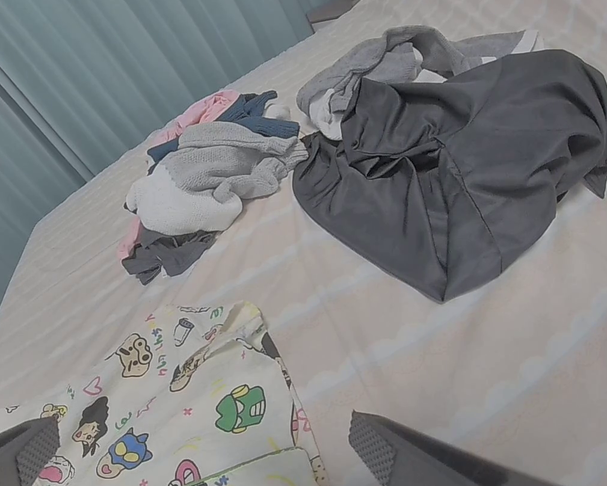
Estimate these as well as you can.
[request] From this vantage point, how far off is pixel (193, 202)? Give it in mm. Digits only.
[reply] 383
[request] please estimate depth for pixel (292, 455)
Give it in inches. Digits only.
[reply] 7.6
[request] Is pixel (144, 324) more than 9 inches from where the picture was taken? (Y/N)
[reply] Y
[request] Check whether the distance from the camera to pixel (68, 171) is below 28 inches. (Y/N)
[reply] N
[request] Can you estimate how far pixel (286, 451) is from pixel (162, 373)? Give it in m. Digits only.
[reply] 0.153
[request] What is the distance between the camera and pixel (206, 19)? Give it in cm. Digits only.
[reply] 118.4
